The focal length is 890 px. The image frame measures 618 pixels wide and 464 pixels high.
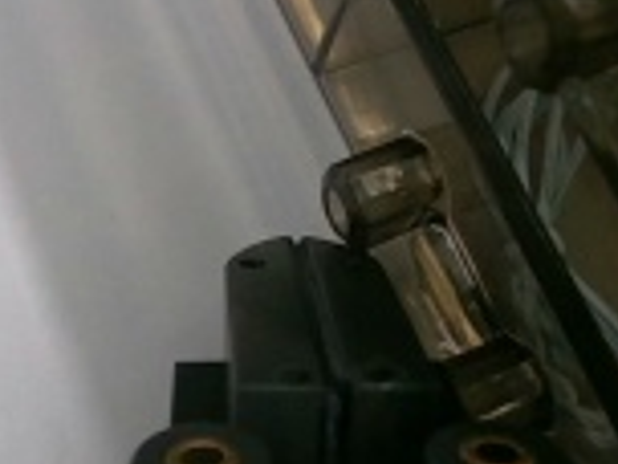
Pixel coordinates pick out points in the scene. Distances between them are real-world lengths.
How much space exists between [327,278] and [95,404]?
1.57 inches

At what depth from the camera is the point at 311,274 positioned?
0.283 feet

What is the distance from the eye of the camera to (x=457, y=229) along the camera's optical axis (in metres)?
0.09

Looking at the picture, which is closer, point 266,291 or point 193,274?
point 266,291

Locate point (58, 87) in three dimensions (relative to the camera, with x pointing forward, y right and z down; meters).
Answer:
(0.119, -0.034, -0.020)

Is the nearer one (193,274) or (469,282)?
(469,282)

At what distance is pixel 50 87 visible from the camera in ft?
0.39

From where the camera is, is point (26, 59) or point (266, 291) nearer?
point (266, 291)

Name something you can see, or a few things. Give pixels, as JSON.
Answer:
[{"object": "little clear latch", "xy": [388, 193]}]

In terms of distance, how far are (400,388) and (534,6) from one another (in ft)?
0.10

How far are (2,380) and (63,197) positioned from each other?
2.5 cm

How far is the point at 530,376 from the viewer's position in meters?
0.08

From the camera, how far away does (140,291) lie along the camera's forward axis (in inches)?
4.42

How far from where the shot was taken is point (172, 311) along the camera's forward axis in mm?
112

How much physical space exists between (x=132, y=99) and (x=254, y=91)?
17mm

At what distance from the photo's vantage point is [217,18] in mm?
128

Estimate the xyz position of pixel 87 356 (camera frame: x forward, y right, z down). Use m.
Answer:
(0.108, -0.028, 0.016)

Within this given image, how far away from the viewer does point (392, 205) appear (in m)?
0.09
